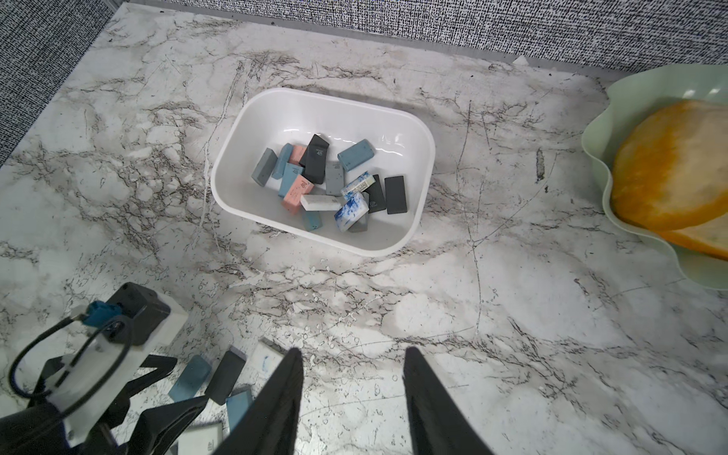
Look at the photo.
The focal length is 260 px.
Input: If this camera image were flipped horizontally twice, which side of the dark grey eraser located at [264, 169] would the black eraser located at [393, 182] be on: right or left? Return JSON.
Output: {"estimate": "right"}
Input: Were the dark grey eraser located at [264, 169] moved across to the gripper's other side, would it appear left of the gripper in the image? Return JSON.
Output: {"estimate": "no"}
